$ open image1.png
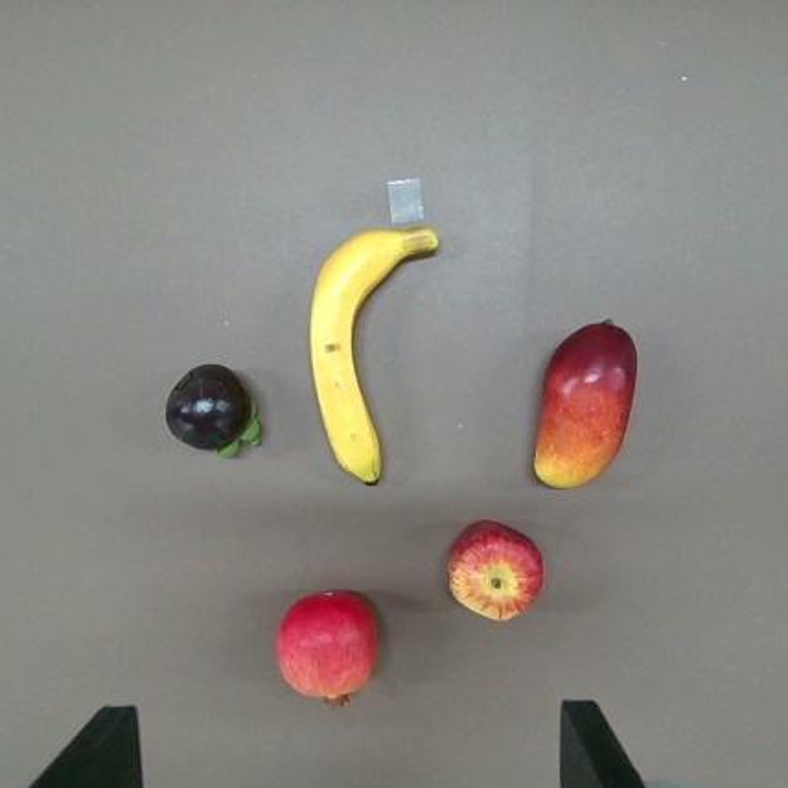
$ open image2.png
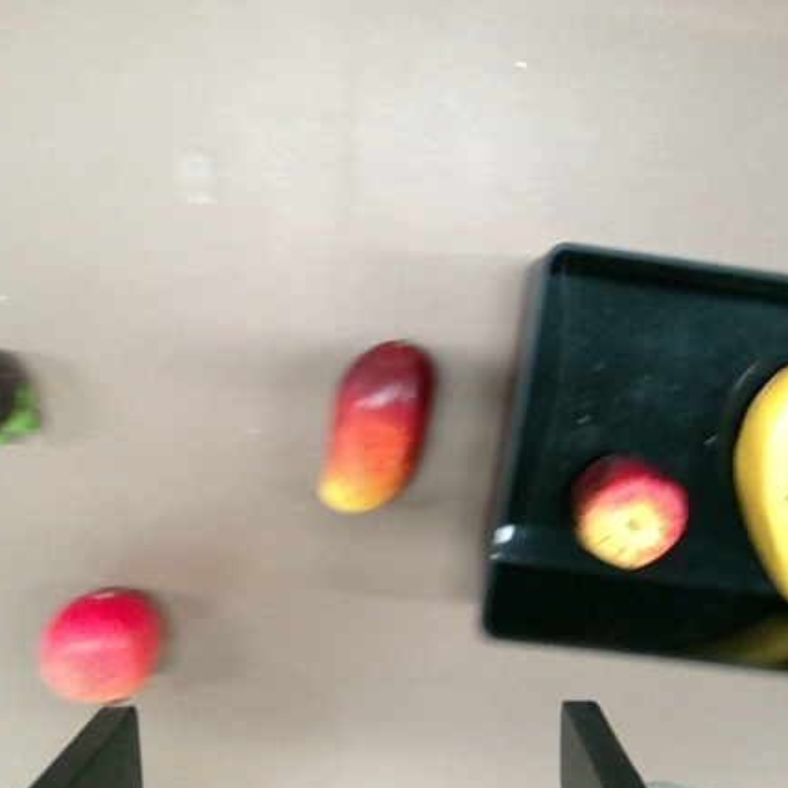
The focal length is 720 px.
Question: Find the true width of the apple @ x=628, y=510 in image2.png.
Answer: roughly 7.7 centimeters

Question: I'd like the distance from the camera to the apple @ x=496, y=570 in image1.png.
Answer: roughly 51.0 centimeters

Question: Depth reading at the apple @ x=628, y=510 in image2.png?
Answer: roughly 45.6 centimeters

